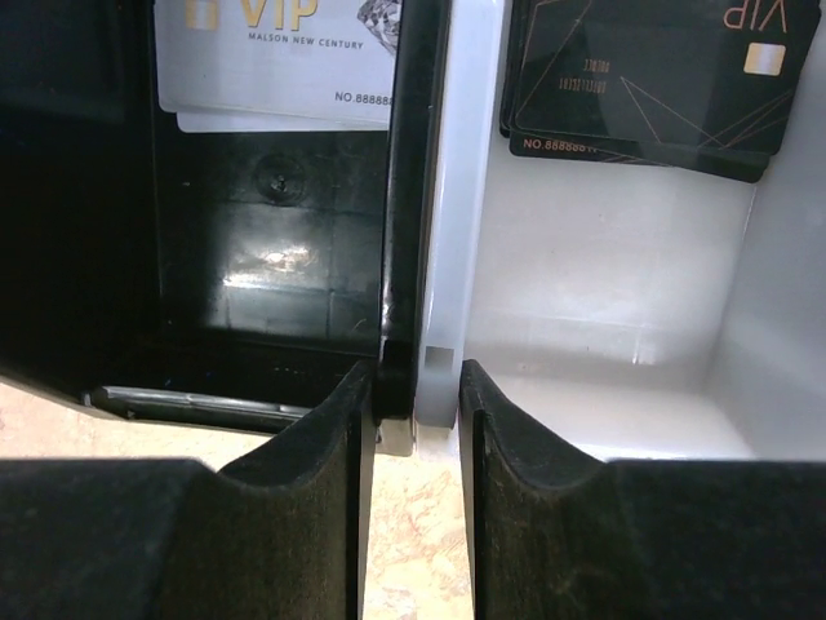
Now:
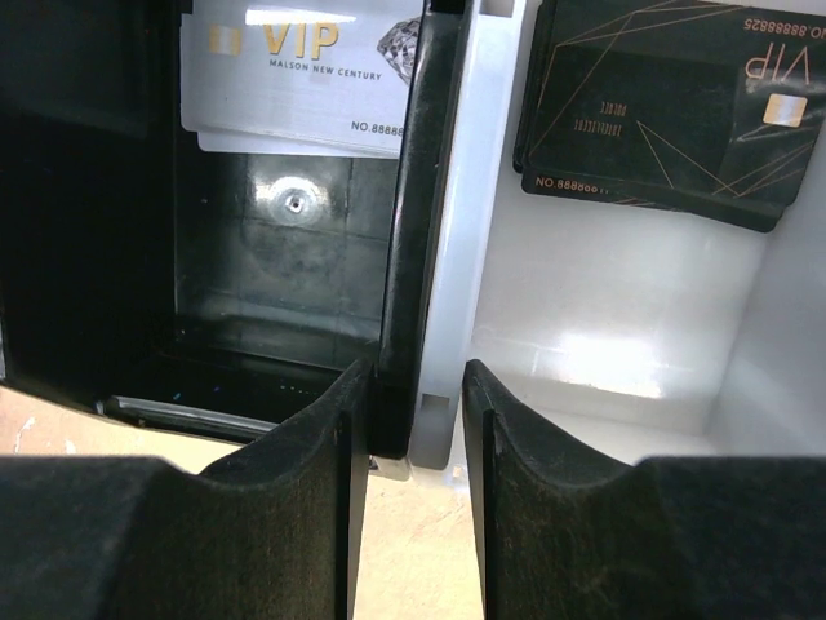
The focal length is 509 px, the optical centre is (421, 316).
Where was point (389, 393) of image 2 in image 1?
moved
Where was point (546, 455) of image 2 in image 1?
on the gripper
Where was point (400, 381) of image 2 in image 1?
moved
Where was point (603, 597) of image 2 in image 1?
on the gripper
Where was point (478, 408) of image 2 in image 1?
on the gripper
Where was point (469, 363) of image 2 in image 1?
on the gripper
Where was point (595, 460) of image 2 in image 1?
on the gripper
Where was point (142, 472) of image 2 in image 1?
on the gripper
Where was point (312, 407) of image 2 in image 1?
on the gripper
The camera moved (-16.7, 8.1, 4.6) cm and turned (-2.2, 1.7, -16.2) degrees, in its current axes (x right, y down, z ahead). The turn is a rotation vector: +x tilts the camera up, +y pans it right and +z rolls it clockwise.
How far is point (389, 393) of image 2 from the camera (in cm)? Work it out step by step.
In image 1: it moved, so can't triangulate
Depth by eye ~ 13.9 cm
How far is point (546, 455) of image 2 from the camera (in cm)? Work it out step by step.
In image 1: it moves with the camera, so can't triangulate
Depth by eye ~ 8.0 cm
